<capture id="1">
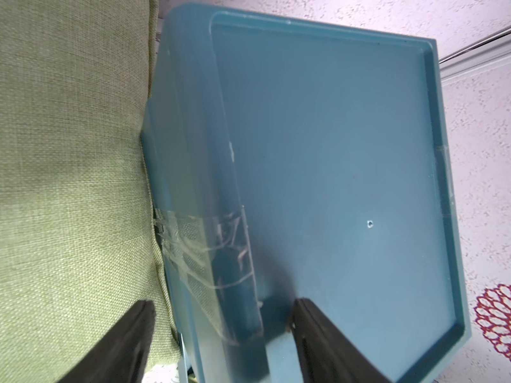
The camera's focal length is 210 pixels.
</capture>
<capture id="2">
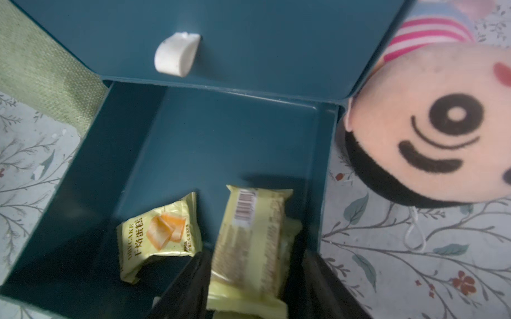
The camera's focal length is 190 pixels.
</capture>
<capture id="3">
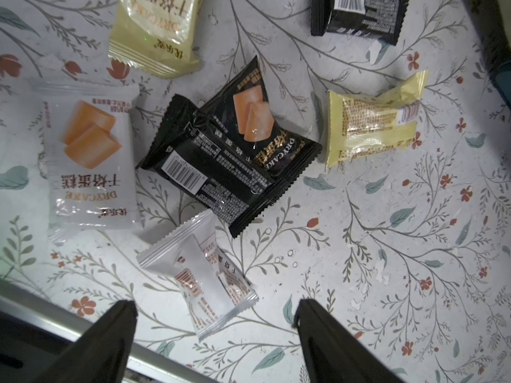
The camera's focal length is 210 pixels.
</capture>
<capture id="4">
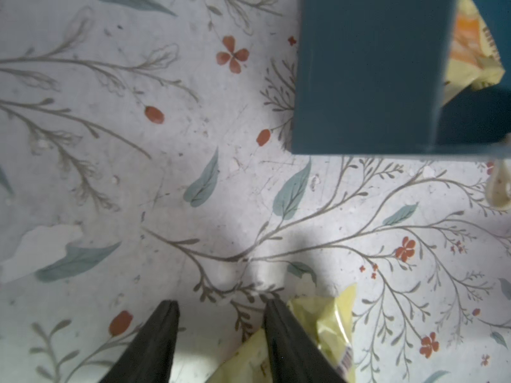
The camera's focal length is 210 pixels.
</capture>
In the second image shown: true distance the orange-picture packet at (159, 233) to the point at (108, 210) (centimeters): 6.5
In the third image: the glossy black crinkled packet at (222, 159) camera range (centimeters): 13.5
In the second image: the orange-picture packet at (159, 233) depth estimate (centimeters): 15.3
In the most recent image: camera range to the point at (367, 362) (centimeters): 14.1
